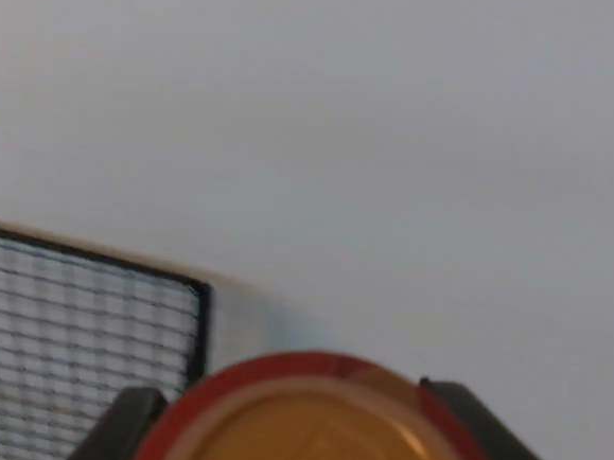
Is distance camera to the point at (607,93) smaller than 23 cm? no
Length of the straight line joining the point at (484,387) and the point at (426,54)? Measure in centimetres. A rough figure will do. 18
Depth check: which is nearer the camera, the point at (39,12) or the point at (451,277)? point at (39,12)
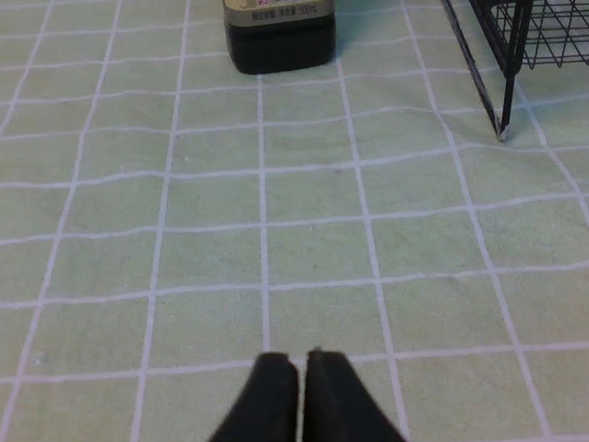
Is distance camera to the point at (533,96) smaller than 20 cm? no
Length of the straight line joining the point at (495,175) and the point at (67,200)? Measure in centimetres. A rough figure will do. 22
Depth check: which is nearer the camera, the point at (86,138) or the point at (222,216)? point at (222,216)
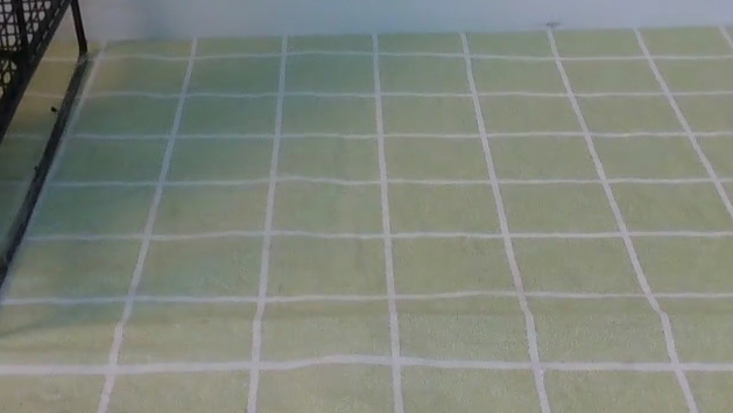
Is distance camera to the point at (423,287) smaller than 80 cm? yes
Length of the straight line joining the point at (682,282) and the point at (423,287)? Measure in centimetres. A rough figure will do. 10
Depth check: which is nearer the camera, the point at (101,27) or the point at (430,355)? point at (430,355)
